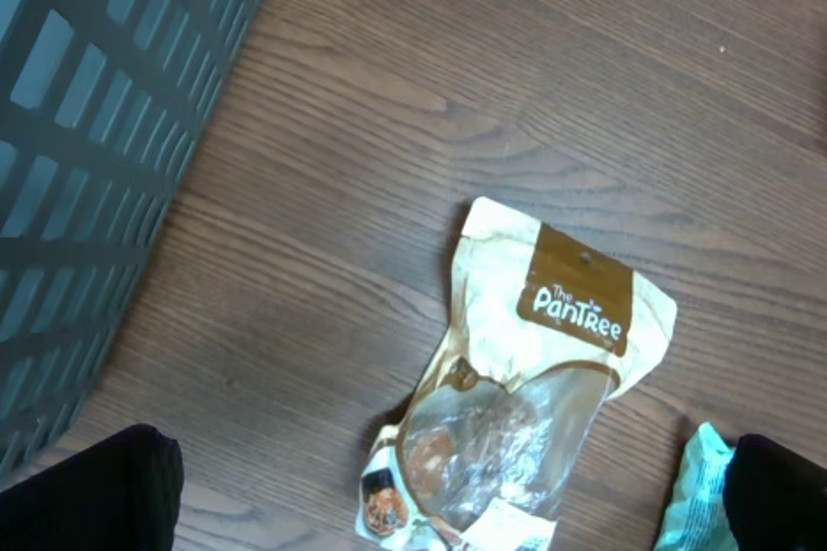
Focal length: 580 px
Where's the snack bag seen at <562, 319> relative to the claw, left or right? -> Right
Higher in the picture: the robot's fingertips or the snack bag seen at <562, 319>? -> The snack bag seen at <562, 319>
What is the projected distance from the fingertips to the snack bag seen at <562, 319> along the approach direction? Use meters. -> Roughly 0.211 m
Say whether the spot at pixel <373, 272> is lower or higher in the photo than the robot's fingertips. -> Higher
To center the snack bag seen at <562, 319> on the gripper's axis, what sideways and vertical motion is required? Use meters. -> Right 0.066 m; down 0.106 m
